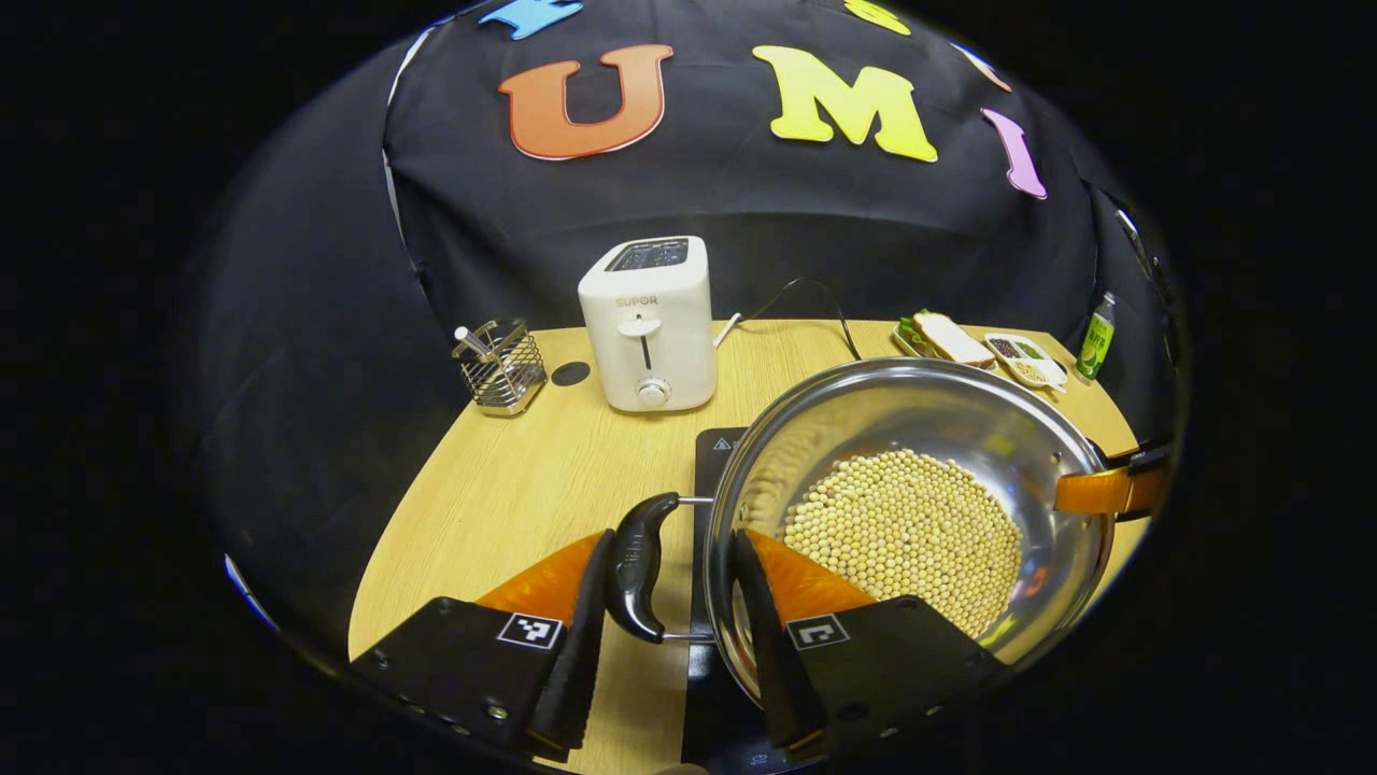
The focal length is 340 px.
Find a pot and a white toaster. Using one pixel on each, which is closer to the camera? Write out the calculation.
Pot: pixel (877, 405), depth ≈ 20.8 cm
White toaster: pixel (642, 289), depth ≈ 27.2 cm
Depths: 20.8 < 27.2
Closer to the camera: pot
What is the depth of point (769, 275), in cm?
54.9
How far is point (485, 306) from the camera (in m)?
0.564
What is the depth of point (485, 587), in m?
0.192
